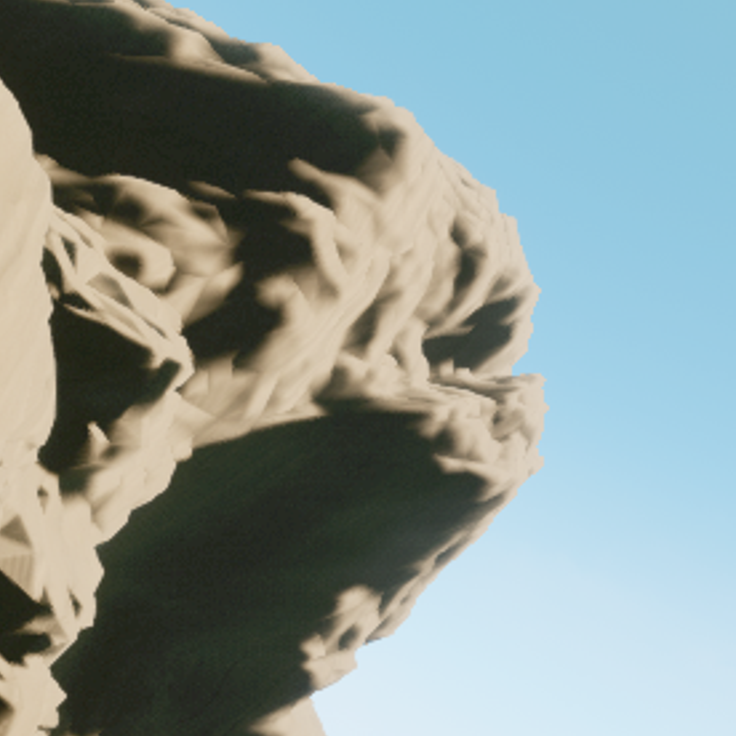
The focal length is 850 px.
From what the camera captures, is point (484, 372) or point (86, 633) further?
point (484, 372)

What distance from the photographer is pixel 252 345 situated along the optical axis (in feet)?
92.7

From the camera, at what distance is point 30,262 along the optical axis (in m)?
14.8

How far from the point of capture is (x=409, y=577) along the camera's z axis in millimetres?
42751

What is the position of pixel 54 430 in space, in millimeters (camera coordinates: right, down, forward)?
(-6918, 1519, 21040)

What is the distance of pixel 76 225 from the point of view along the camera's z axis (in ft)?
73.7

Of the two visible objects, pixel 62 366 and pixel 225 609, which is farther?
pixel 225 609

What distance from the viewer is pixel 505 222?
133 ft

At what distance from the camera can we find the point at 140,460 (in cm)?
2476

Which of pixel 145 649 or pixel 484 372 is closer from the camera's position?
pixel 145 649

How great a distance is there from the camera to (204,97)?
95.2 feet

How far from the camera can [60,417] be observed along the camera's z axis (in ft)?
68.7

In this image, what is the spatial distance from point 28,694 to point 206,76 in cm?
1927

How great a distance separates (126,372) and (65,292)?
2.06 metres

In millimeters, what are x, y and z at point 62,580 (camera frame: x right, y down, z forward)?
(-6558, 4780, 20174)

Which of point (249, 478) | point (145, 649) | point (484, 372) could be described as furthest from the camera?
point (484, 372)

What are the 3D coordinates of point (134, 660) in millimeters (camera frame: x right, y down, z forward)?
(-9043, 11844, 35797)

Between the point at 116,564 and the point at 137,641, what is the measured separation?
3995 mm

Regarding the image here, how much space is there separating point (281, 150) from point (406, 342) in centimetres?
1039

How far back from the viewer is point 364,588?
40.3m

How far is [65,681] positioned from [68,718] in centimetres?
162

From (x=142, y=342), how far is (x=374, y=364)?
53.5 feet

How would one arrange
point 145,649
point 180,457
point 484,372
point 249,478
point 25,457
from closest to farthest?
1. point 25,457
2. point 180,457
3. point 249,478
4. point 145,649
5. point 484,372
